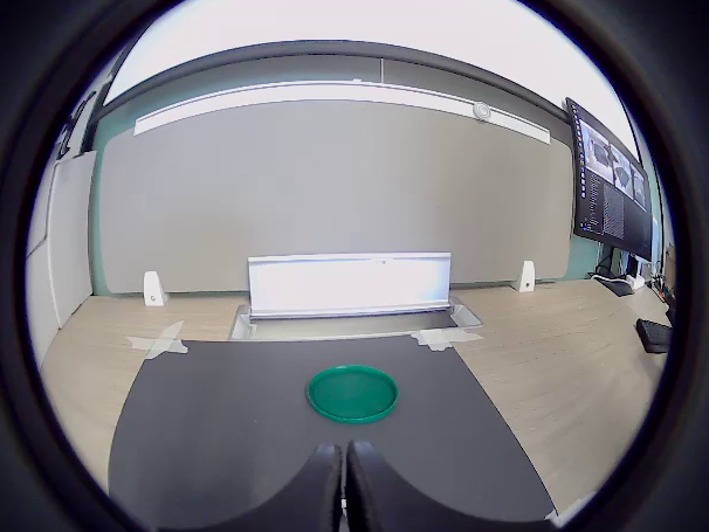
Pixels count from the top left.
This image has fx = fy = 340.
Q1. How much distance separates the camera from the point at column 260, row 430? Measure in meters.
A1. About 0.243 m

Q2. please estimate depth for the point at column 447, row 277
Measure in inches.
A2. About 20.8 in

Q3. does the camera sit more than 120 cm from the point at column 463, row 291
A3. No

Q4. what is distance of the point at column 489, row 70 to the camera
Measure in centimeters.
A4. About 43.5 cm

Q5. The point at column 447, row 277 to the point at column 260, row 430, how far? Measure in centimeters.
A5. About 38.9 cm

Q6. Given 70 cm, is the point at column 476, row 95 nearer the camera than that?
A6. Yes

